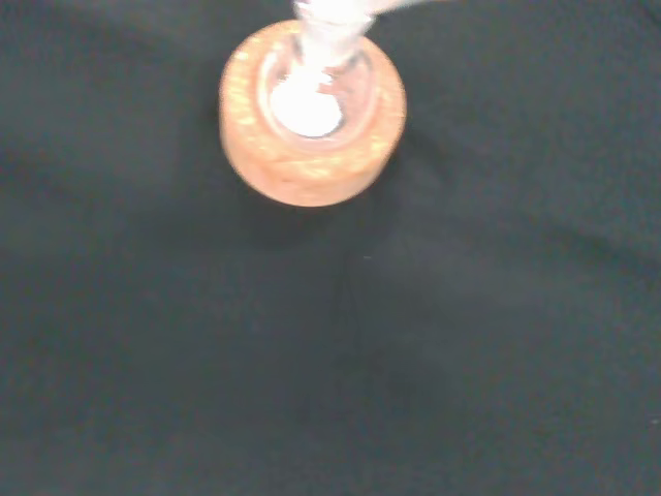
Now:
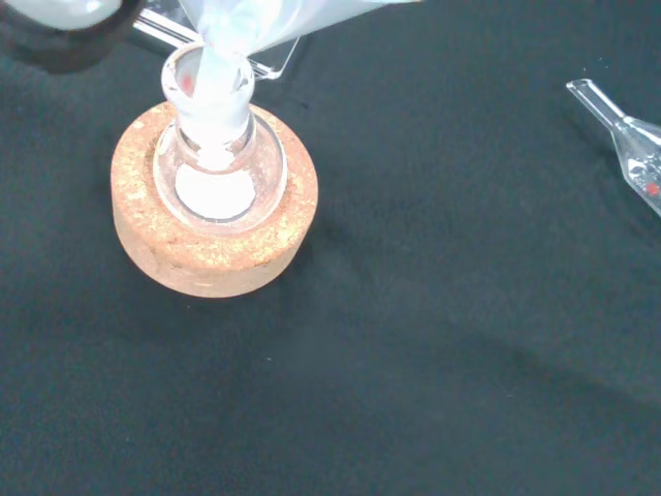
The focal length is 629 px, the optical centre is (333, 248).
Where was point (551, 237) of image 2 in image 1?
[625, 127]
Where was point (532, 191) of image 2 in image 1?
[606, 83]
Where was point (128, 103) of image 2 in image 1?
[221, 32]
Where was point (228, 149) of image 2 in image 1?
[325, 73]
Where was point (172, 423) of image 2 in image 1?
[294, 313]
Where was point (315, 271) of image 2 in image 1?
[402, 177]
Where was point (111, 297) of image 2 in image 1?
[230, 211]
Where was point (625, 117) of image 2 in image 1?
out of view
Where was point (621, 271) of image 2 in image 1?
out of view
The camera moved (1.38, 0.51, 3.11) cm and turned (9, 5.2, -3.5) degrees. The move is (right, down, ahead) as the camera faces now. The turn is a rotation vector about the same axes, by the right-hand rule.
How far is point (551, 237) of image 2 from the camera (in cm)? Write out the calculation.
In image 1: (625, 127)
Lens distortion: small
Without the rotation = (625, 127) rotated by (-9, -5.2, 3.5) degrees = (558, 245)
Shift in y = 245 - 237 = 8 px, too small to triangulate
Depth by eye: about 31.9 cm
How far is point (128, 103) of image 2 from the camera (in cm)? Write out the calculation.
In image 1: (221, 32)
Lens distortion: small
Without the rotation = (221, 32) rotated by (-9, -5.2, 3.5) degrees = (177, 127)
Shift in x = 177 - 128 = 49 px
Pixels from centre = 177 - 333 = -156 px
Depth = (focal length * move right - pixels from centre * move ahead) / shift = (629 * 1.38 - (-156) * 3.11) / 49 = (868.02 - (-485.16)) / 49 = 1353.18 / 49 = 27.6 cm
